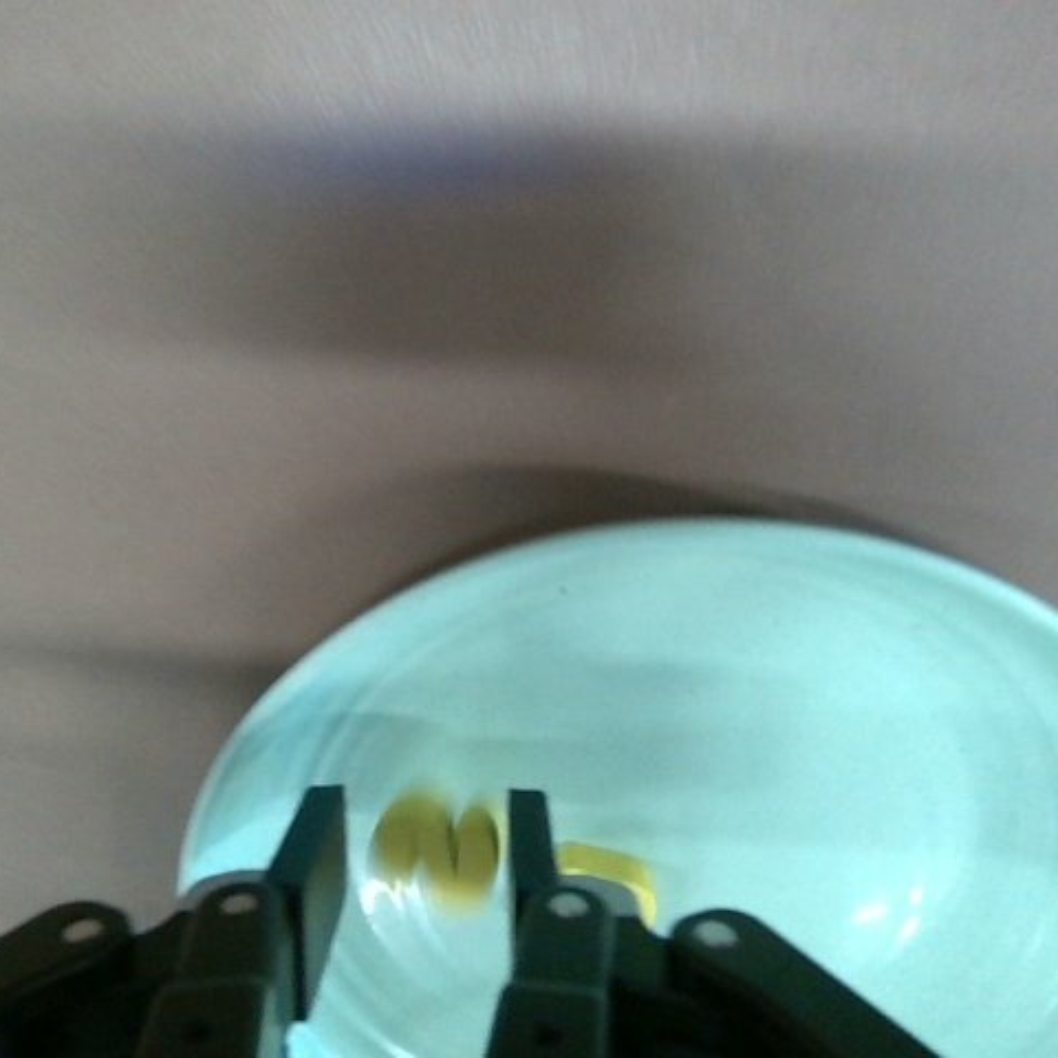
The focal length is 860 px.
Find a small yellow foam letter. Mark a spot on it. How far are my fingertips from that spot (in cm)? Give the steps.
Where the fingertips would meet: pixel (429, 843), depth ≈ 16.4 cm
Small yellow foam letter: pixel (439, 854), depth ≈ 17.1 cm
Ahead = object depth - fingertip depth = 17.1 - 16.4 = 0.7 cm
Right of the fingertips ≈ 0.1 cm
Down from the fingertips ≈ 0.5 cm
Distance = sqrt(ahead^2 + right^2 + down^2) = sqrt(0.7^2 + 0.1^2 + 0.5^2) = 0.9 cm
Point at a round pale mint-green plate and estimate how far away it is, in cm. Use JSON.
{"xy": [922, 728], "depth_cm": 16.7}
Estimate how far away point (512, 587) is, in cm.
15.4
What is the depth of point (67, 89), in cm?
13.0
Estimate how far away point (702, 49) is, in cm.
12.5
